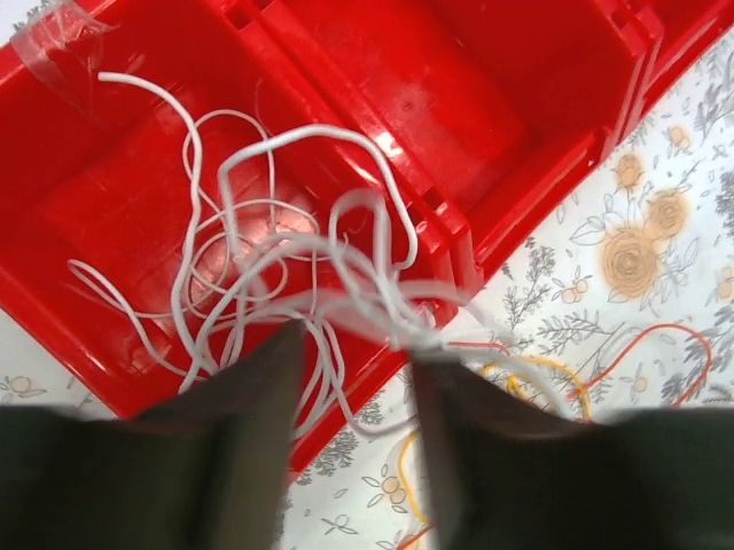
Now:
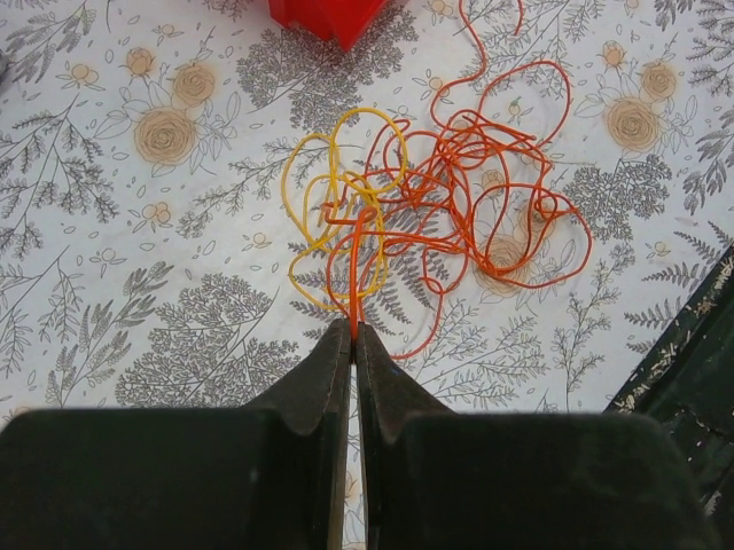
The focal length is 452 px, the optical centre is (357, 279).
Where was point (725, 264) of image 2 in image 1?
out of view
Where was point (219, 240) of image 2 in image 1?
out of view
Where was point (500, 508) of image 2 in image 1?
on the gripper
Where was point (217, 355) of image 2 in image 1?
out of view
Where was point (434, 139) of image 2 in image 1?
out of view
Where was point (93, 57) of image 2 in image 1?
out of view
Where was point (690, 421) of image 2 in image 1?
out of view
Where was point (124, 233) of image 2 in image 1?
out of view
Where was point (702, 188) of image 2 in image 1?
out of view
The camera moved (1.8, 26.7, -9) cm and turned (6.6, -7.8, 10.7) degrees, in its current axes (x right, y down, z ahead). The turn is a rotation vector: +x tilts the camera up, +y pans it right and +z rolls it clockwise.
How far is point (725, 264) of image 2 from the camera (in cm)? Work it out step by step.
In image 1: out of view, so can't triangulate
Depth by eye ~ 31.6 cm
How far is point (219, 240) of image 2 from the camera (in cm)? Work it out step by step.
In image 1: out of view, so can't triangulate
Depth by eye ~ 28.7 cm
